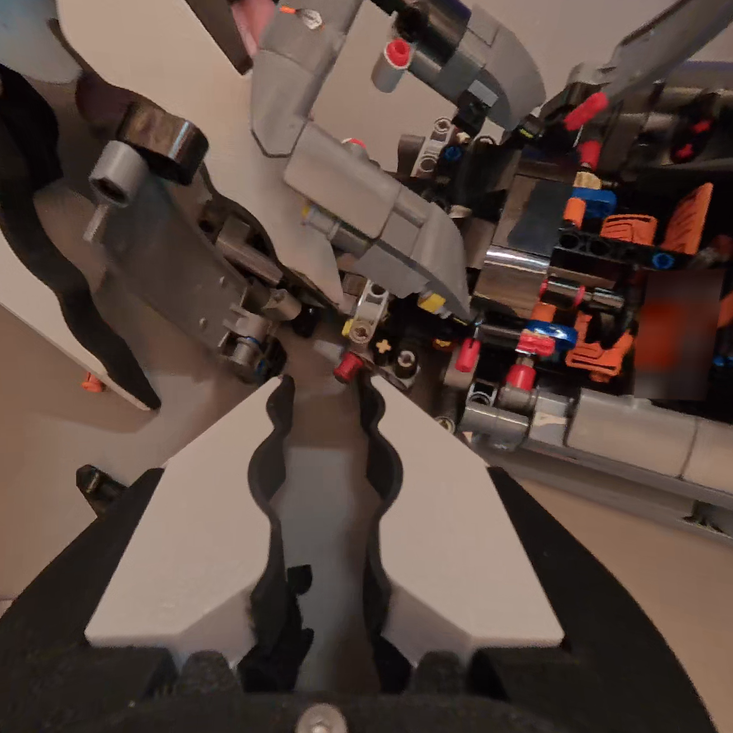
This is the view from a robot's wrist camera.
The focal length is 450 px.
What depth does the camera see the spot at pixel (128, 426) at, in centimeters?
16.0 centimeters
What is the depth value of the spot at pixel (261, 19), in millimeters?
128 millimeters
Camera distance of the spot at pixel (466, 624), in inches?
2.4 inches
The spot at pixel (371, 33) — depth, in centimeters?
22.6 centimeters
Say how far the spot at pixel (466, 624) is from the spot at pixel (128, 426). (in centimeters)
14.3 centimeters
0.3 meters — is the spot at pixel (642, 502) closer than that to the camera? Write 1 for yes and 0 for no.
1
